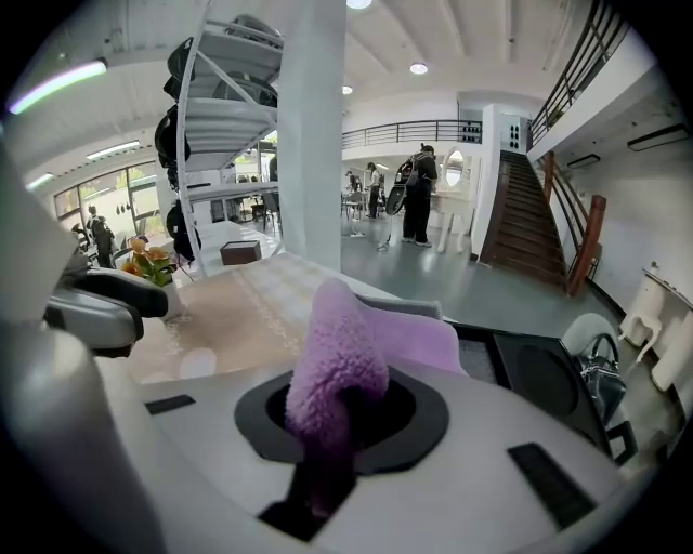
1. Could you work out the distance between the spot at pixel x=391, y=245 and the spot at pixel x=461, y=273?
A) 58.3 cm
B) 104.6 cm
B
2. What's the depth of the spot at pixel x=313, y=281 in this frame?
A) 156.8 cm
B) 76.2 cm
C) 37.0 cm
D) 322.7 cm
C
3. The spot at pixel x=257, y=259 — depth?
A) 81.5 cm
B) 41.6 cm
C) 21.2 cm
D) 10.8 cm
A
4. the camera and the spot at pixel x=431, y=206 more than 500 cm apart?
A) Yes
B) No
B
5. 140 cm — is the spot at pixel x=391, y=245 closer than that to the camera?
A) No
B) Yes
A
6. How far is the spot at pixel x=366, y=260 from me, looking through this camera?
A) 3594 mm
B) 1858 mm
B
